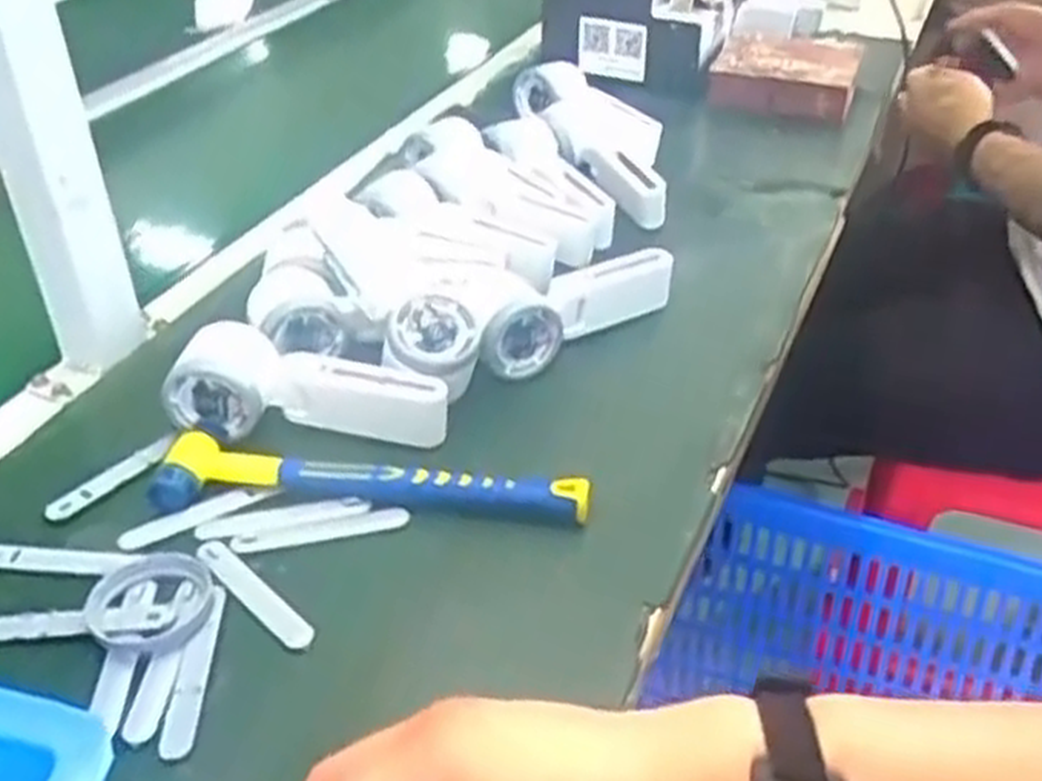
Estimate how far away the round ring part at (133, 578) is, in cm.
54.2
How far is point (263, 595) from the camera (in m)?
0.55
